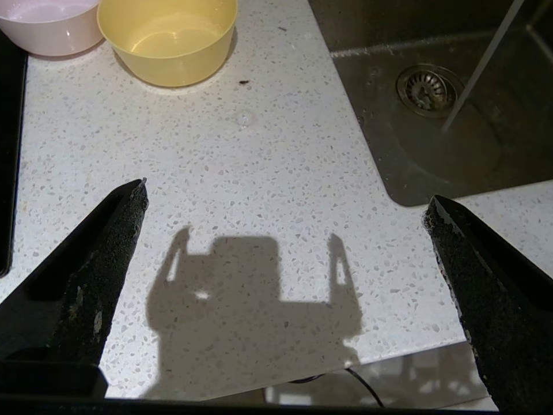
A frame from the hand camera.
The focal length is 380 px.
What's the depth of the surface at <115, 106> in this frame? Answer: 33.8 cm.
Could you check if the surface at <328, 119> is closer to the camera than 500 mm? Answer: Yep.
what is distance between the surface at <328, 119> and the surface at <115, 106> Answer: 19.6 cm.
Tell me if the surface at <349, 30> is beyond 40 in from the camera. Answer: Nope.
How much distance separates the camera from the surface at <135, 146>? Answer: 32.0 cm.
